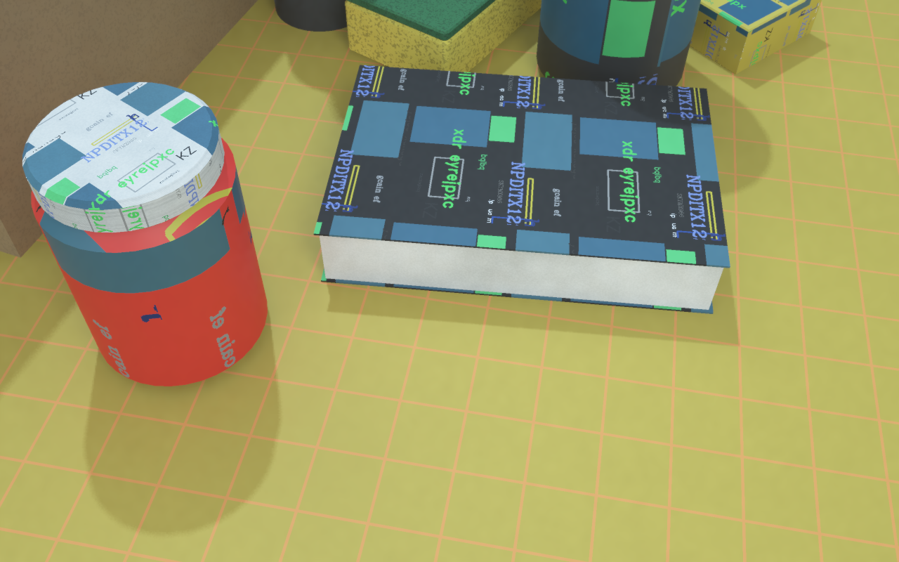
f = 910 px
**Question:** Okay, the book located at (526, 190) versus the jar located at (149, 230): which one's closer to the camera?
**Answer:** The jar sits closer.

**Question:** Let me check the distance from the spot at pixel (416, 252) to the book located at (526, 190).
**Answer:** Around 60 mm.

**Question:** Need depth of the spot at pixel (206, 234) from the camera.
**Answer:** The camera is 328 mm from the spot at pixel (206, 234).

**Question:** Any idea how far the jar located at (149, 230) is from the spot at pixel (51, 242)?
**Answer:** Just about 39 mm.

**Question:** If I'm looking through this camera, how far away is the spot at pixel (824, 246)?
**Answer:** 439 mm from the camera.

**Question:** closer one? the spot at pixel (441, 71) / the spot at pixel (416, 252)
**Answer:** The spot at pixel (416, 252) is nearer.

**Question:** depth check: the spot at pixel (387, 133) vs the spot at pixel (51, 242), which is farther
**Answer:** That would be the spot at pixel (387, 133).

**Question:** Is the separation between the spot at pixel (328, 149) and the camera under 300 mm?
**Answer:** No.

